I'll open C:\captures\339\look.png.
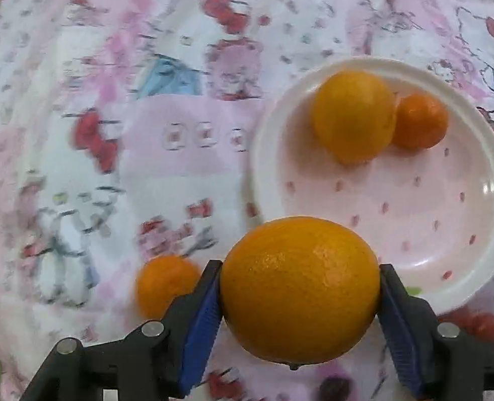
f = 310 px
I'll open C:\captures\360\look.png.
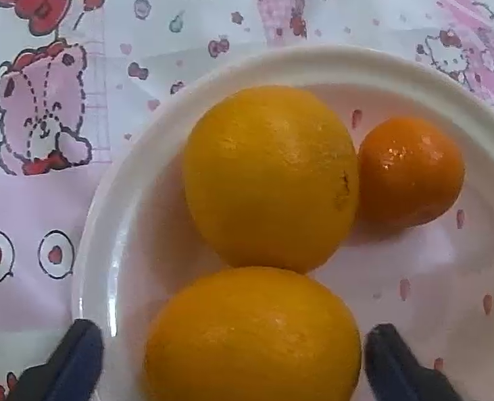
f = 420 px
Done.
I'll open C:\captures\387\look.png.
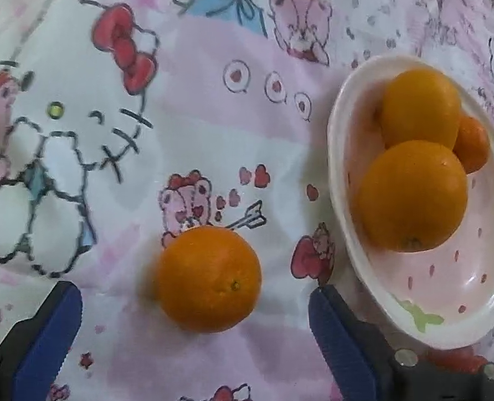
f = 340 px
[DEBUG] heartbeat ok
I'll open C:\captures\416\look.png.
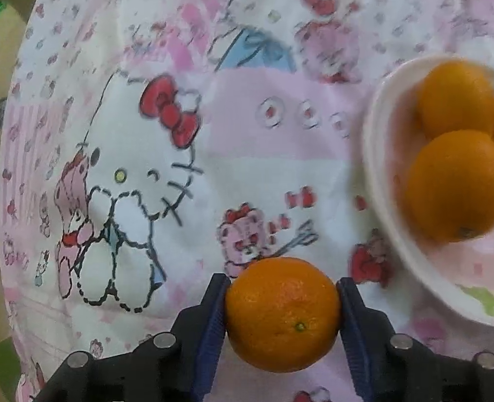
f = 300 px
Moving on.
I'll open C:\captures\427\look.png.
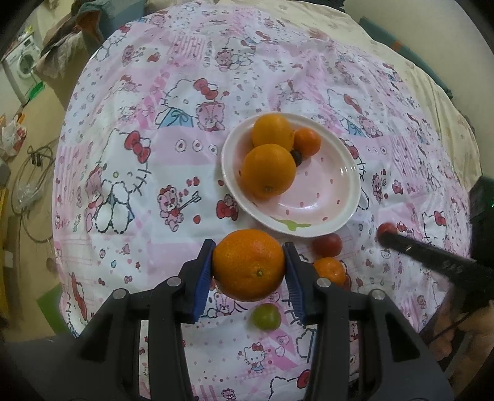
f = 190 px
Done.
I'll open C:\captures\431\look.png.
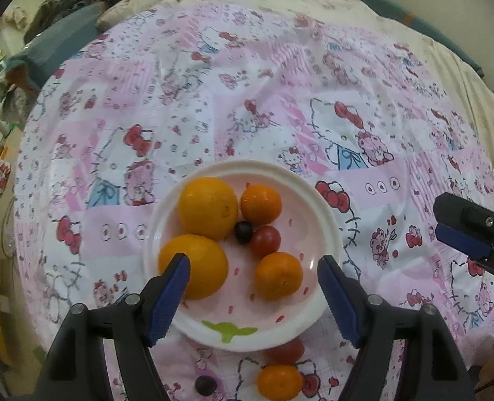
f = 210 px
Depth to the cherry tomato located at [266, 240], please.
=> The estimated depth of the cherry tomato located at [266, 240] from the camera is 0.20 m.
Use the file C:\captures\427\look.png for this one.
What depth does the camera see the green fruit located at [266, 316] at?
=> Seen from the camera, the green fruit located at [266, 316] lies at a depth of 0.17 m.
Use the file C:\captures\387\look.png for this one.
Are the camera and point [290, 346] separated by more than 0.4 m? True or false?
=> false
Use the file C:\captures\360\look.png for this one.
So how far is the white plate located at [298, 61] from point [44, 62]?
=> The distance separating the white plate located at [298, 61] and point [44, 62] is roughly 0.11 m.
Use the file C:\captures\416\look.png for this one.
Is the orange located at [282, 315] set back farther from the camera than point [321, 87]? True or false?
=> false
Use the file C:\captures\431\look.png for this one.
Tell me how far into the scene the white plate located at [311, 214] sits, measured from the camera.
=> Seen from the camera, the white plate located at [311, 214] lies at a depth of 0.22 m.
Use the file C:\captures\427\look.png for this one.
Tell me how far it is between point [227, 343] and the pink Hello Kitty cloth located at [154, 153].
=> The distance from point [227, 343] to the pink Hello Kitty cloth located at [154, 153] is 0.24 m.
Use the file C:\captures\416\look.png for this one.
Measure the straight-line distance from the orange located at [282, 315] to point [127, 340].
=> In the real scene, the orange located at [282, 315] and point [127, 340] are separated by 0.09 m, point to point.
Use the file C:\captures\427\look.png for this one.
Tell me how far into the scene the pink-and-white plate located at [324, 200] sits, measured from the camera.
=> In camera coordinates, the pink-and-white plate located at [324, 200] has a depth of 0.25 m.
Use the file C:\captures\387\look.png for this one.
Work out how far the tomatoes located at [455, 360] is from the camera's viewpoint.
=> The tomatoes located at [455, 360] has a depth from the camera of 0.17 m.
